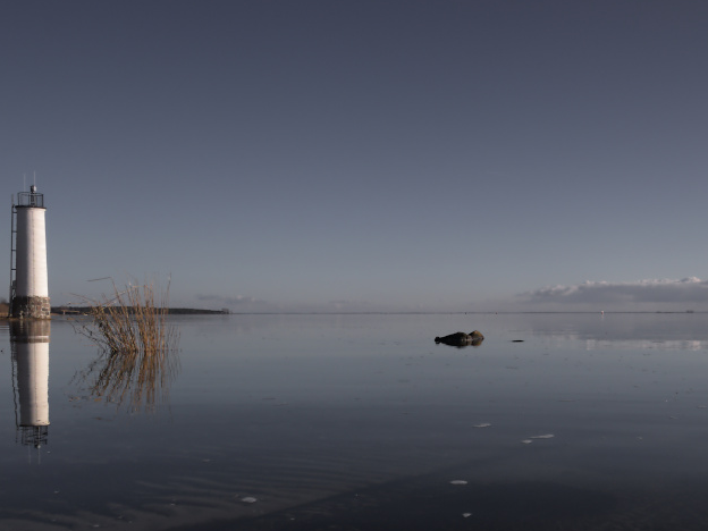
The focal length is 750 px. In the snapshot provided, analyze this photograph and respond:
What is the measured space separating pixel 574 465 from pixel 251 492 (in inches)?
86.9

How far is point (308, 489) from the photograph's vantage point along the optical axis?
4.73 meters

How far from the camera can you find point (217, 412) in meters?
8.31

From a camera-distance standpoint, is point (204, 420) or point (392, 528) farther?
point (204, 420)

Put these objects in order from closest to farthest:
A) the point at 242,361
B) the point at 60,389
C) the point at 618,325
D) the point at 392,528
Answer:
the point at 392,528, the point at 60,389, the point at 242,361, the point at 618,325

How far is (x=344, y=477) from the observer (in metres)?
5.03

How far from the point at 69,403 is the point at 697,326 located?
138 feet

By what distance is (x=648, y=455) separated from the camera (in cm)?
532

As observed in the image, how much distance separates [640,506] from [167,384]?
8.52m

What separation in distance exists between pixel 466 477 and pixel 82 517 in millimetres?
2242

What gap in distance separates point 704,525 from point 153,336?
45.4 ft

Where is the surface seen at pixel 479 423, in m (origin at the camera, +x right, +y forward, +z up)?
(1.23, 7.11, -1.53)

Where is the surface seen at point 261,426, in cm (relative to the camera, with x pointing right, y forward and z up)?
(-81, 729, -152)

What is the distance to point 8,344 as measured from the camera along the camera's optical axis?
2236 cm

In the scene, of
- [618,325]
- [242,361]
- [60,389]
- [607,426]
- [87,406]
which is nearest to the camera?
[607,426]

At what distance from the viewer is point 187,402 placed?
9.23 m

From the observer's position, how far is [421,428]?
6927 millimetres

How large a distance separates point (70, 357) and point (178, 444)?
37.9 feet

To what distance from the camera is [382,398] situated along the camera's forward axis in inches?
360

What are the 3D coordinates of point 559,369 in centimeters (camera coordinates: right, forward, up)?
(369, 1293, -185)

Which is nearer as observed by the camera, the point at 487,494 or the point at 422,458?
the point at 487,494

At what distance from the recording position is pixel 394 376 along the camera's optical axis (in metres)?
12.1
